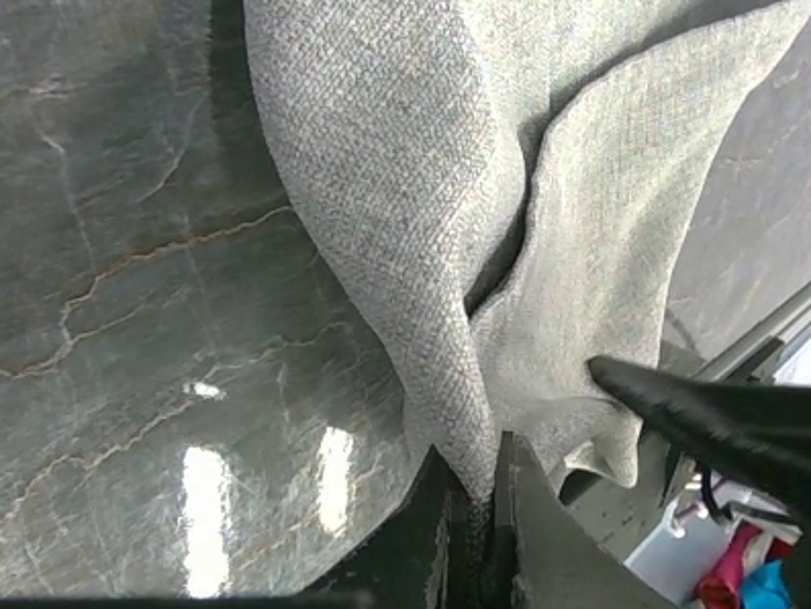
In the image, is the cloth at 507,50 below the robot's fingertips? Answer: no
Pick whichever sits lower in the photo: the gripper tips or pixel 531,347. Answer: the gripper tips
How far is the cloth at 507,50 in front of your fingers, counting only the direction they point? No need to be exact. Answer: 9 cm
